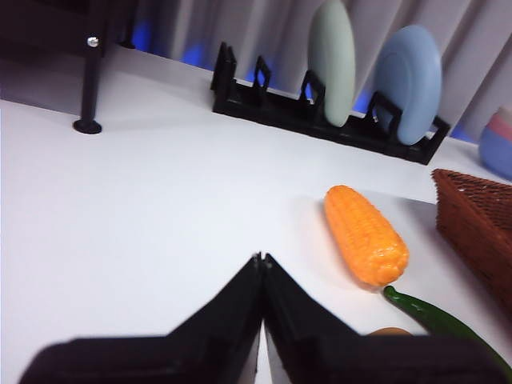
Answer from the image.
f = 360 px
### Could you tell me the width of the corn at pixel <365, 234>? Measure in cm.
5.3 cm

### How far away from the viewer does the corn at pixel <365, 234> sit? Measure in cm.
31.3 cm

